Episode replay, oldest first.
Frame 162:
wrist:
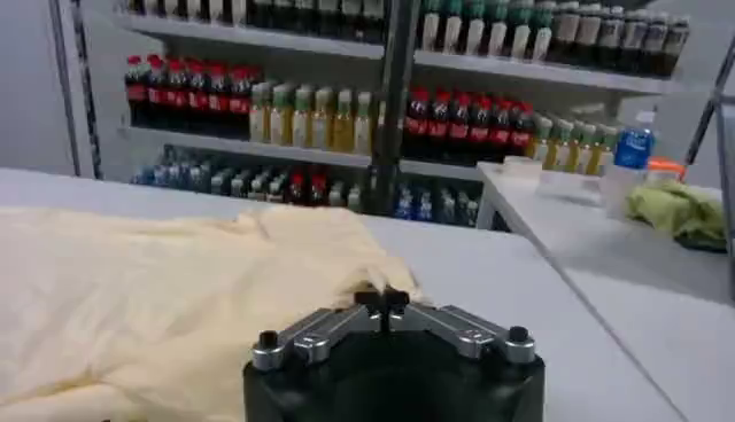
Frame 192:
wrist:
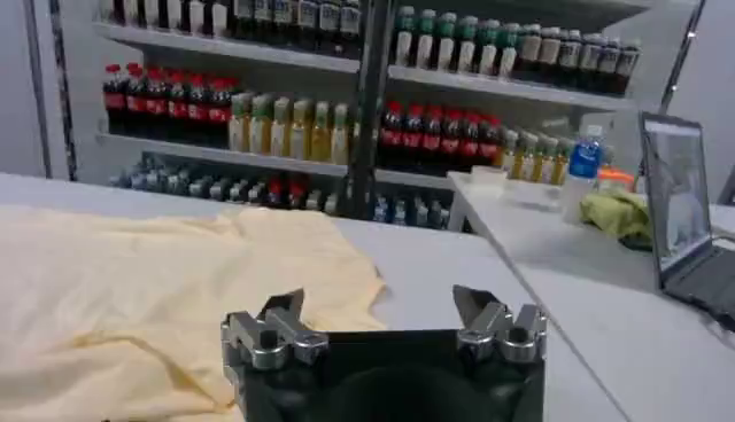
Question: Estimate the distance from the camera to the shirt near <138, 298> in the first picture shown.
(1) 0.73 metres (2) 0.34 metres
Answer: (2) 0.34 metres

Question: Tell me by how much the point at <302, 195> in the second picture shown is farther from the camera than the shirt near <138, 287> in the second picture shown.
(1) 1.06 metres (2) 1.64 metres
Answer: (1) 1.06 metres

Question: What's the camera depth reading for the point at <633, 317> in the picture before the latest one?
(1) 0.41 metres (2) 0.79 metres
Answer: (1) 0.41 metres

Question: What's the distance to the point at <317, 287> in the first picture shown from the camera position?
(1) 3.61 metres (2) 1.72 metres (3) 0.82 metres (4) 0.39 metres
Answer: (4) 0.39 metres

